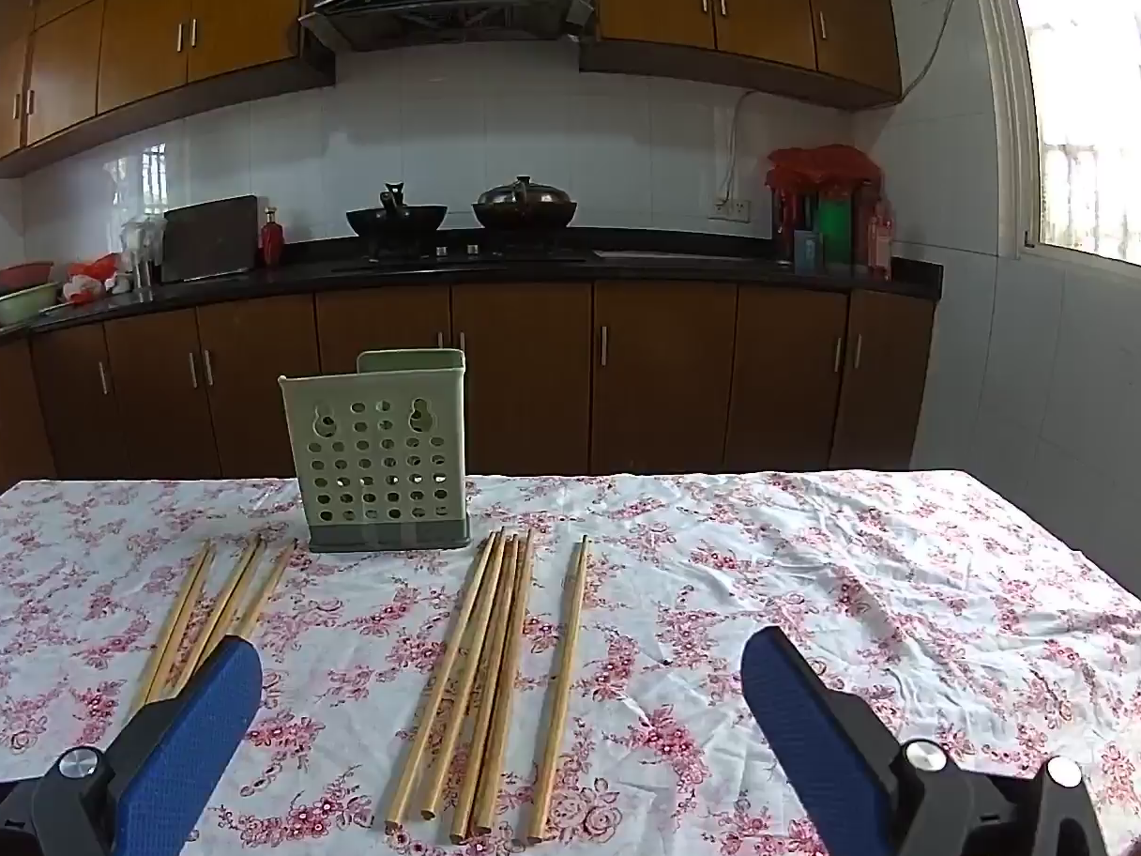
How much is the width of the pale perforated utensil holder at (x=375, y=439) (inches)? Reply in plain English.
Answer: To fit around the pale perforated utensil holder at (x=375, y=439), the fingers should spread 5 in.
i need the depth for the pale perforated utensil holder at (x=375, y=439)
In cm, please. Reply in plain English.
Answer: Looking through the camera, the pale perforated utensil holder at (x=375, y=439) is about 40 cm away.
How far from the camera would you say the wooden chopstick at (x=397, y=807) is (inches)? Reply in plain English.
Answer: Looking through the camera, the wooden chopstick at (x=397, y=807) is about 9 in away.
